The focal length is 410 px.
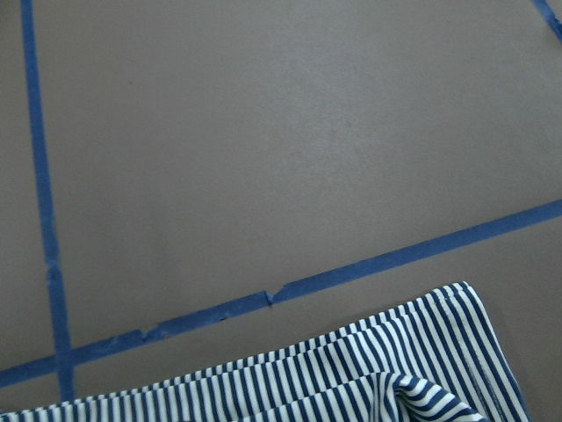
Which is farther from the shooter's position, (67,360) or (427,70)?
(427,70)

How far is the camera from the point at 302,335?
23.8 centimetres

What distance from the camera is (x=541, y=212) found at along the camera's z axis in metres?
0.258

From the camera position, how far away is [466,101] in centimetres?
29.1

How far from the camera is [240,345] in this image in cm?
23.8

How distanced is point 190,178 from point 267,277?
0.087m

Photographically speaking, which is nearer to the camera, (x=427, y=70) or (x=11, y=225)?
(x=11, y=225)

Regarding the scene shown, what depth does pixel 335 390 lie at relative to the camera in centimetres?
21.6

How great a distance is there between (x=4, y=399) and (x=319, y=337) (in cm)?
18.5

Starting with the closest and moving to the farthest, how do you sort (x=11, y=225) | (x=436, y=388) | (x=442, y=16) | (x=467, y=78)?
1. (x=436, y=388)
2. (x=11, y=225)
3. (x=467, y=78)
4. (x=442, y=16)

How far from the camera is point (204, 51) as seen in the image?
31.9 cm

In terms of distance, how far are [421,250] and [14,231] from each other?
0.875 feet

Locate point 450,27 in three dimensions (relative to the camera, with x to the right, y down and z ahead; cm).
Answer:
(13.1, -14.2, 31.5)

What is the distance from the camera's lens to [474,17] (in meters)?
0.318

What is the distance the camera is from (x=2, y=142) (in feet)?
0.973

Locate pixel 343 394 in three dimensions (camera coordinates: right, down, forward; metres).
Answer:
(0.033, 0.098, 0.215)

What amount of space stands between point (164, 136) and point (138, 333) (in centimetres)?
13.6

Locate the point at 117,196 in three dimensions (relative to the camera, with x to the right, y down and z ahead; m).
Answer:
(-0.112, -0.009, 0.277)

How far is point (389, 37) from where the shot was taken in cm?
31.5

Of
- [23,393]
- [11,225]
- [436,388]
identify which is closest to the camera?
[436,388]

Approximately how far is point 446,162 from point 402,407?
0.157 metres

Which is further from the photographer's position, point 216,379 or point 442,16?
point 442,16

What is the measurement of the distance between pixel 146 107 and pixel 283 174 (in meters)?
0.117
